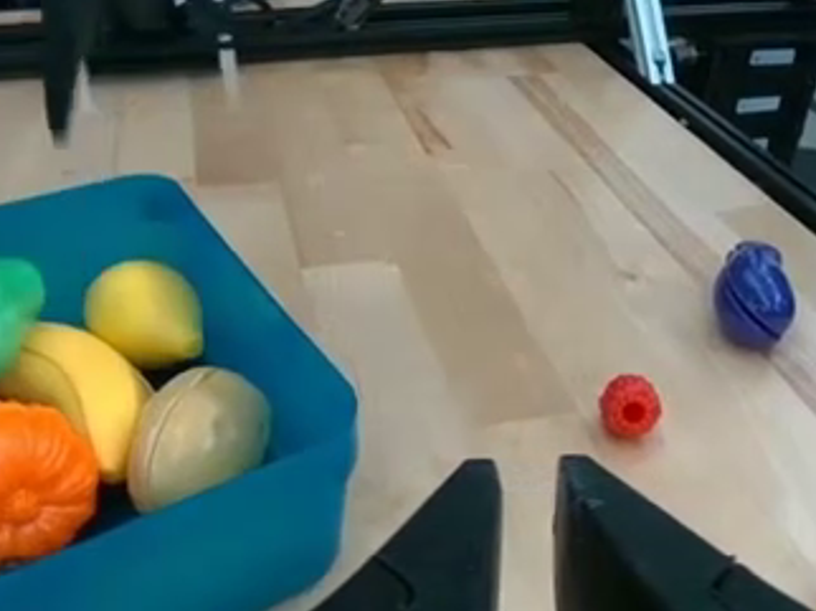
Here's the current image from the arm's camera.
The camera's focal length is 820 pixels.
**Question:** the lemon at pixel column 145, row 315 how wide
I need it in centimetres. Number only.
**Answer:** 4.3

